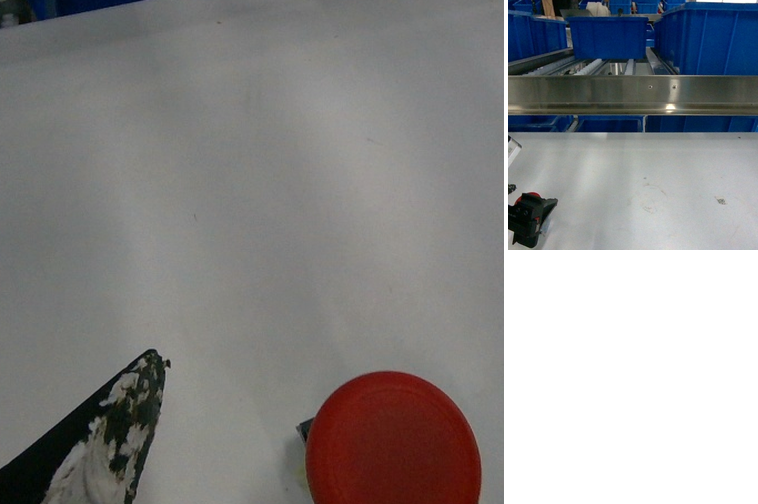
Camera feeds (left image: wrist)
Give the distance from the end effector fingertips to the button located at <392, 448>.
Answer:
1.9 centimetres
